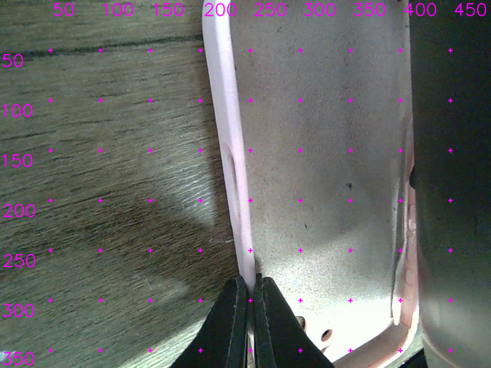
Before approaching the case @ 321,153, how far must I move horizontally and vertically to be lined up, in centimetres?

2.4 cm to the right and 3.9 cm up

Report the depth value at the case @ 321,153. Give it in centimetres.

10.1 cm

